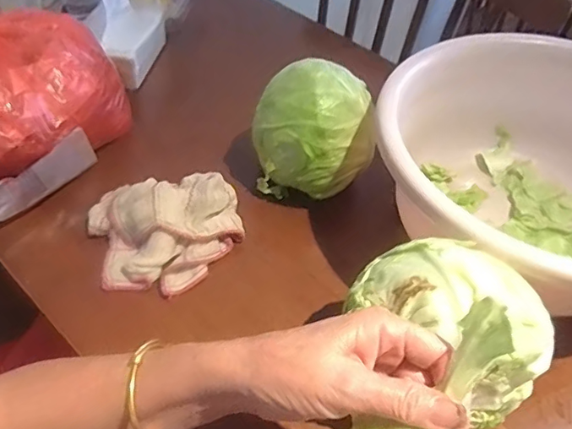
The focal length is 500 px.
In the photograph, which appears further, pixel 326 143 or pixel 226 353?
pixel 326 143

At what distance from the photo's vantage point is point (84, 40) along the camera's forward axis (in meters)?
0.567

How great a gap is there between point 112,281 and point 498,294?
33.7cm

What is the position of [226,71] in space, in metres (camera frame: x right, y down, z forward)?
(-0.101, -0.228, 0.862)

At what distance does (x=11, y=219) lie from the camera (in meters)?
0.527

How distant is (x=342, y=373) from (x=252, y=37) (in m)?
0.760

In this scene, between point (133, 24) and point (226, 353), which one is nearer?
point (226, 353)

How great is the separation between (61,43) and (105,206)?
0.556 ft

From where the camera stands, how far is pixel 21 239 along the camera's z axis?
53.5cm

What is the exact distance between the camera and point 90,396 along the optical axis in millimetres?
289

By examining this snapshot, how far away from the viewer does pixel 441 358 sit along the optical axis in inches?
10.23

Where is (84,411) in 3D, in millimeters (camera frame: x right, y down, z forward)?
(-124, 121, 289)

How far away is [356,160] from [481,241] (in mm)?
181

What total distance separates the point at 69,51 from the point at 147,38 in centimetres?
17.9

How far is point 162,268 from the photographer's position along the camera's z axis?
48.0 centimetres

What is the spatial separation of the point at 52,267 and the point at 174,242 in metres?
0.161

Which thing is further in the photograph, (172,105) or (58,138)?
(172,105)

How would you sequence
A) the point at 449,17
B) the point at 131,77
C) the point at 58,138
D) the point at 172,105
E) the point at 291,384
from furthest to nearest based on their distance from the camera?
the point at 449,17, the point at 172,105, the point at 131,77, the point at 58,138, the point at 291,384

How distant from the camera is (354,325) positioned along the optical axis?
0.261m

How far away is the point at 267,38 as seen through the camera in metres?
0.909

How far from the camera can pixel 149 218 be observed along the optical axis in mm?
484

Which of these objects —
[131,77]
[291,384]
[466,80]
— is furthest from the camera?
[131,77]

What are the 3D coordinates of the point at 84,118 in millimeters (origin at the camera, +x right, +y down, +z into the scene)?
(-218, -99, 550)
